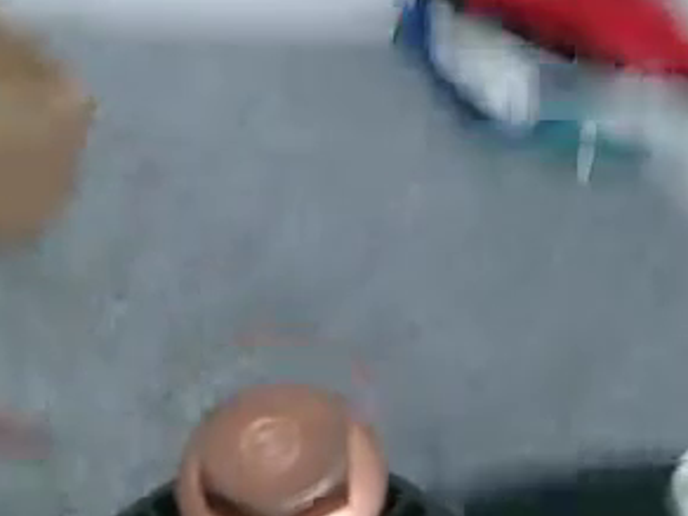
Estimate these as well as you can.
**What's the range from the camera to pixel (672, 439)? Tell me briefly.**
The z-distance from the camera to pixel (672, 439) is 51.5 centimetres.

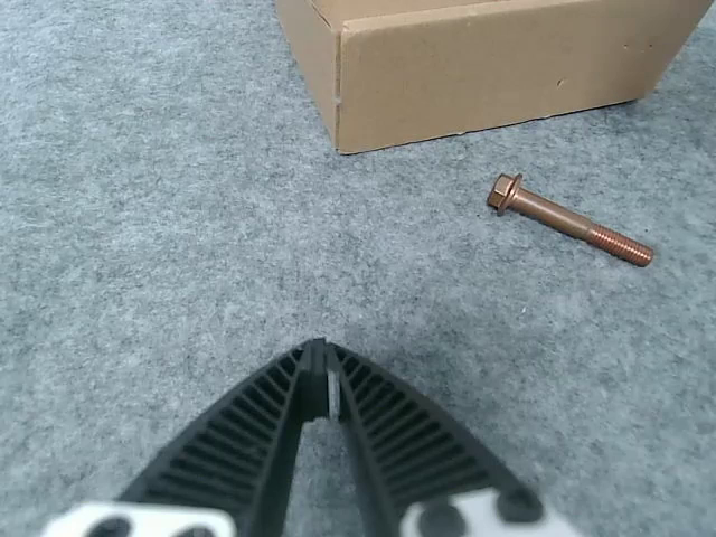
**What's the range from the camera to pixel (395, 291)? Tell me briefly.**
The z-distance from the camera to pixel (395, 291) is 21.1 centimetres.

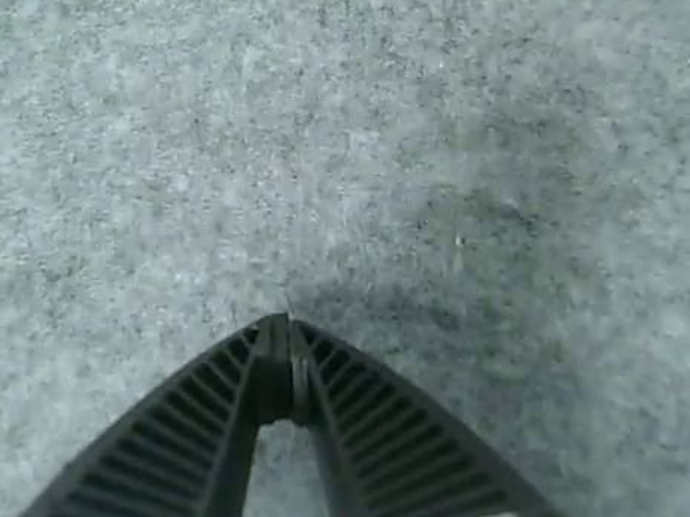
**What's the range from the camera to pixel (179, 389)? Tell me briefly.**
The z-distance from the camera to pixel (179, 389) is 10.9 centimetres.

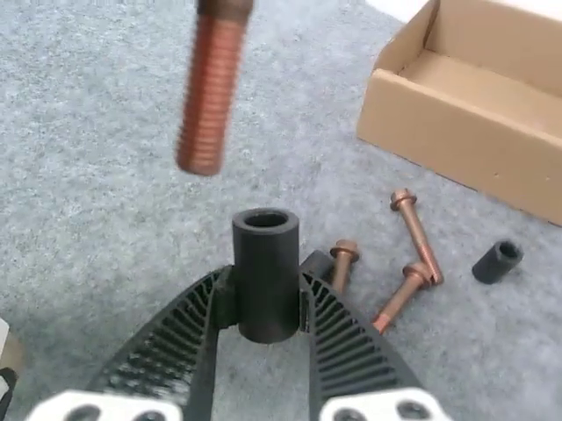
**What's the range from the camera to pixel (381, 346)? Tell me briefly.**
The z-distance from the camera to pixel (381, 346) is 9.2 centimetres.

